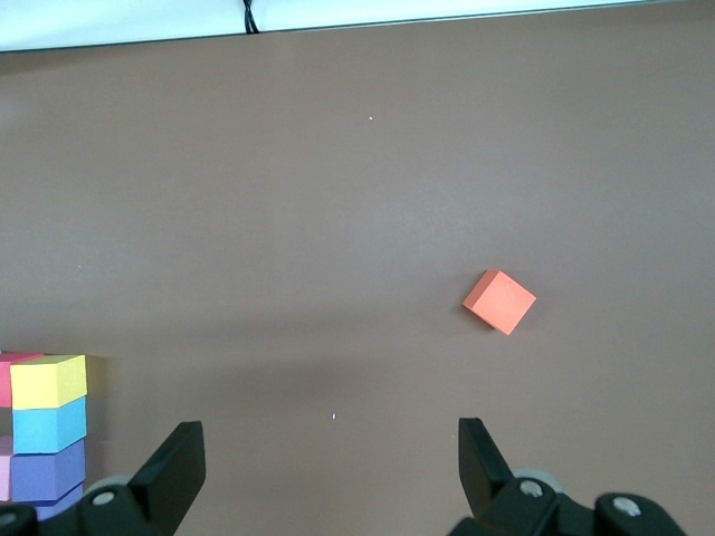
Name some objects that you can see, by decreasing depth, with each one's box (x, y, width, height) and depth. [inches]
purple cube: [11, 440, 75, 62]; 22.7 in
light blue cube: [12, 396, 75, 58]; 22.7 in
yellow cube: [10, 355, 77, 55]; 22.6 in
orange cube: [464, 269, 72, 66]; 21.7 in

